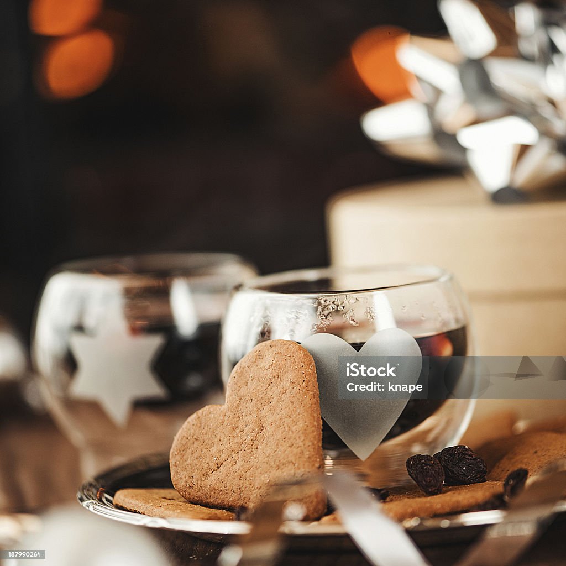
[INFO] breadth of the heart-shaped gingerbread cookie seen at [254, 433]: 5.2 cm
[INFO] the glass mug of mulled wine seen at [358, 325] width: 7.6 cm
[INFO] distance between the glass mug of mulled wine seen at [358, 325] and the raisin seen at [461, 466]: 5.0 cm
